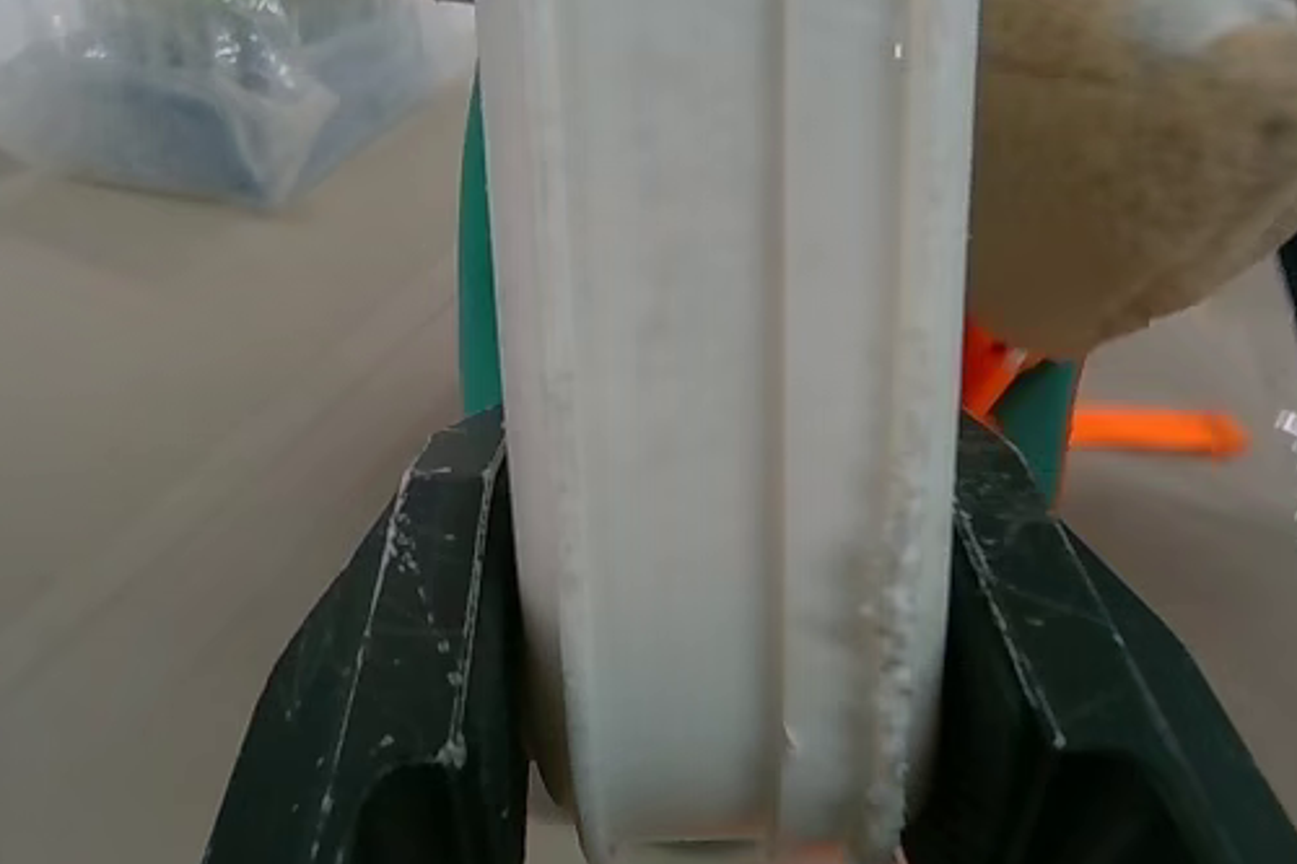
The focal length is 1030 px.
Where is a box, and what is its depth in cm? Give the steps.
Position in the image: (719, 265)
Edges: (499, 310), (961, 310)
Apparent size = 961 - 499 = 462 px
Physical size ≈ 2.7 cm
Distance from the camera = focal length * physical size / apparent size = 1030 * 2.7 / 462 = 6.0 cm
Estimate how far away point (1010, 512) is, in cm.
6.9
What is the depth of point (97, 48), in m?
0.517
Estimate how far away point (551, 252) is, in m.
0.060
